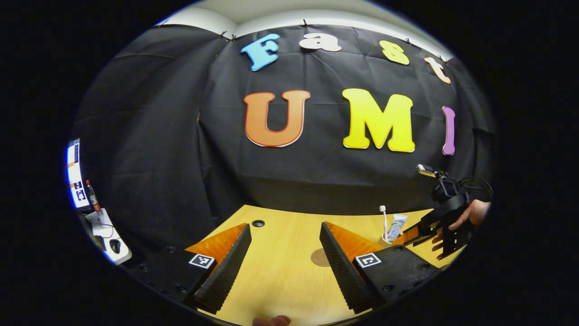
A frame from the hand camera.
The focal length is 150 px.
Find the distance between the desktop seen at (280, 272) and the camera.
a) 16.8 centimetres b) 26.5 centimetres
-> b)
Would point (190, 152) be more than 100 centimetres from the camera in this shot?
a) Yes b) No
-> b)
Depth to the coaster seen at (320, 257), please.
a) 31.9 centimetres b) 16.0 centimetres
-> a)
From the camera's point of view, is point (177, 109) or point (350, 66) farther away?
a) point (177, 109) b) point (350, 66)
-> a)
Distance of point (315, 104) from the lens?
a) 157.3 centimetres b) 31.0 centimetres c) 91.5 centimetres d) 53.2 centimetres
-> d)
